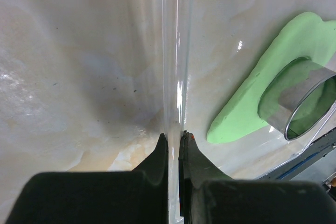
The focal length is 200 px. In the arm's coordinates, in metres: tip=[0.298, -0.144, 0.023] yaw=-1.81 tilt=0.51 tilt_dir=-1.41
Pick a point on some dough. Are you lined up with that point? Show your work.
Dough: pixel (275, 51)
Going straight down, the gripper lands at: (173, 131)
Offset right in the picture ≈ 0.080 m
Offset up in the picture ≈ 0.051 m
Picture right, in the arm's axes = (cos(yaw), sin(yaw)) = (cos(-1.81), sin(-1.81)) = (-0.237, -0.972)
Picture up, in the arm's axes = (-sin(yaw), cos(yaw)) = (0.972, -0.237)
Move = offset right × picture right + offset up × picture up = 0.080 × (-0.237, -0.972) + 0.051 × (0.972, -0.237) = (0.031, -0.090) m
Goal = tip + move = (0.298, -0.144) + (0.031, -0.090) = (0.329, -0.234) m
Distance to move = √(0.031² + (-0.090)²) = 0.095 m
Lined up (within 0.02 m)? 0.095 ≥ 0.02, so no
